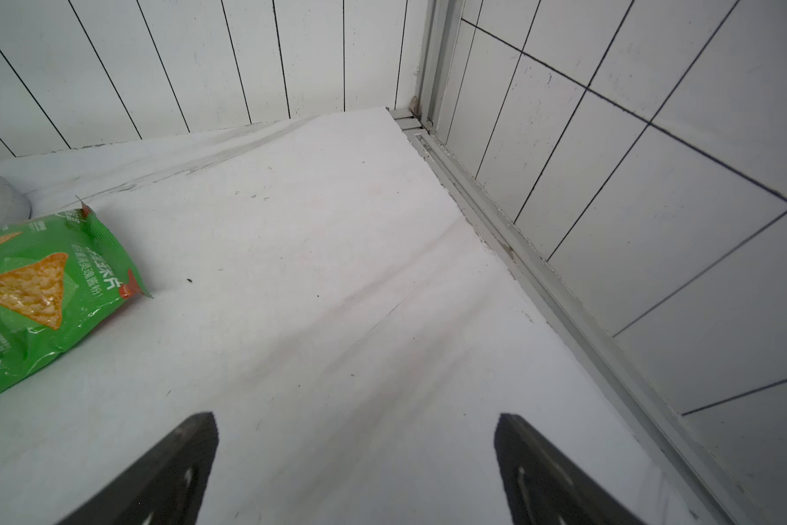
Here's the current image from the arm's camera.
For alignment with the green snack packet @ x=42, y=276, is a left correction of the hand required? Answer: yep
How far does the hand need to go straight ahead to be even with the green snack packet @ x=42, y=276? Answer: about 3.5 inches
